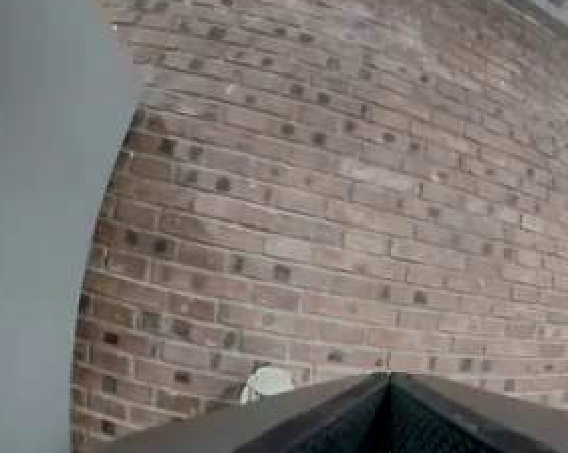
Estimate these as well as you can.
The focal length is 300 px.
Q1. Need depth of the spot at x=524, y=75 from the camera.
A1. It's roughly 811 mm from the lens.

Q2. Looking at this photo, what's the depth of the spot at x=190, y=343?
A2. 697 mm, roughly.

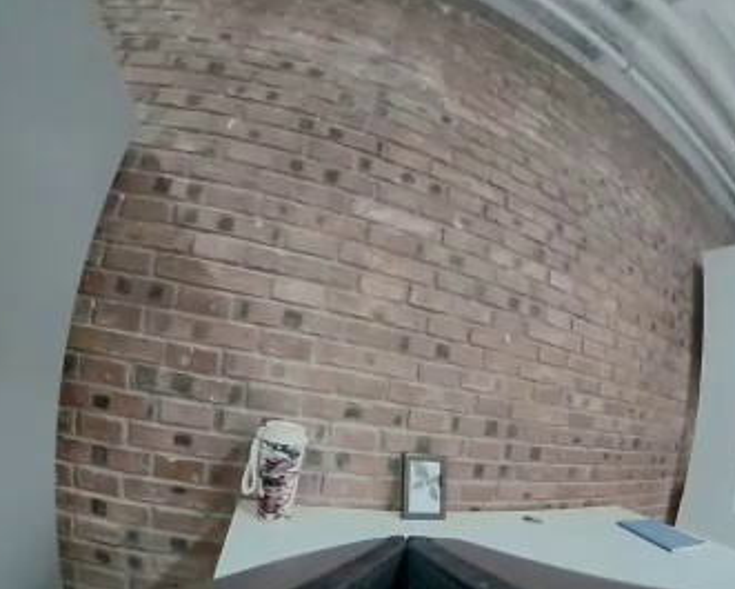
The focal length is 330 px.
Q3. Need depth of the spot at x=287, y=327 from the camera.
A3. It's roughly 699 mm from the lens.

Q4. Looking at this photo, what's the depth of the spot at x=305, y=483?
A4. 637 mm, roughly.

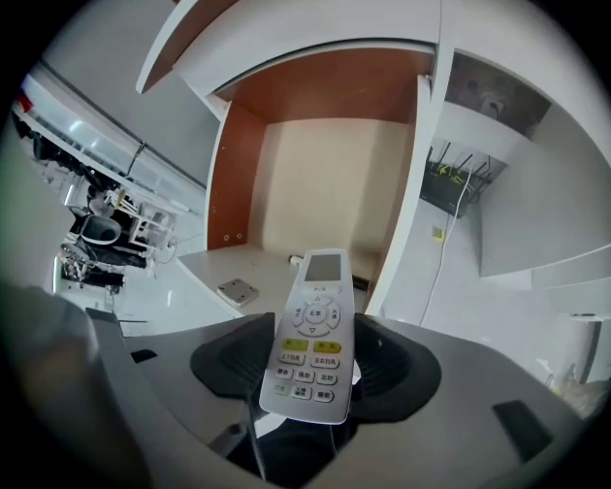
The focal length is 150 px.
Q5. Need depth of the spot at x=283, y=206 from the camera.
A5. It's roughly 264 mm from the lens.

Q6. Looking at this photo, what's the depth of the spot at x=234, y=211?
A6. 267 mm, roughly.

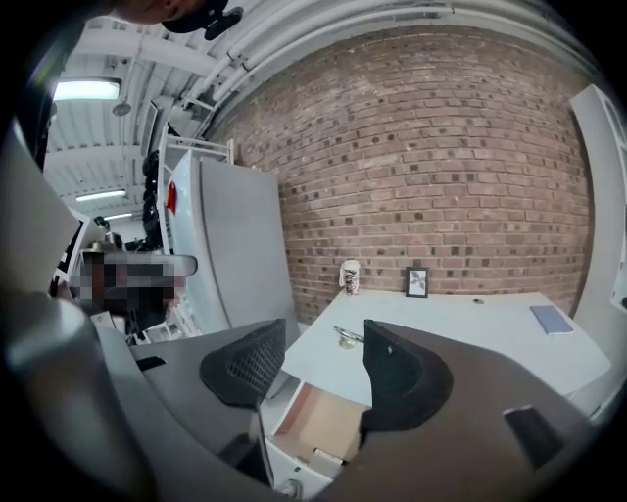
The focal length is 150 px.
Q7. Need depth of the spot at x=330, y=213 from the camera.
A7. It's roughly 830 mm from the lens.

Q8. Looking at this photo, what's the depth of the spot at x=314, y=171?
A8. 817 mm, roughly.

